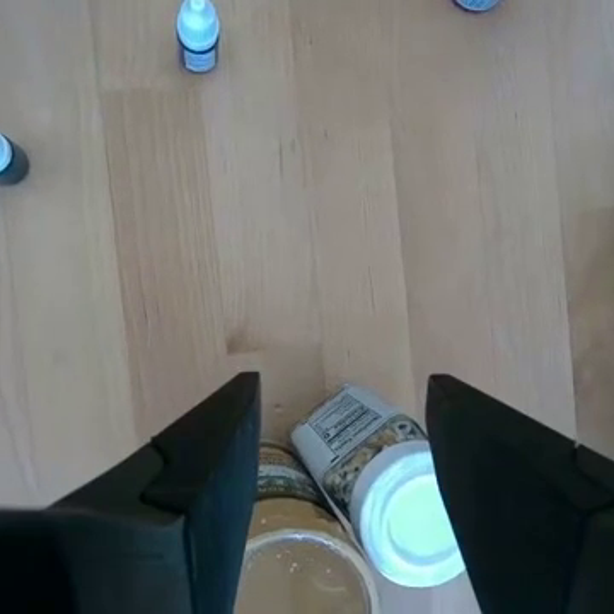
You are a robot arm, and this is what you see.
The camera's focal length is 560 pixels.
If the blue-capped bottle at (195,24) switched sides relative to the gripper, would it end up on the camera's right?
1: no 2: yes
Answer: 2
Would the blue-capped bottle at (195,24) have to move leftward in the image to sit directly above or below the white-lidded jar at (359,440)?
1: no 2: yes
Answer: 1
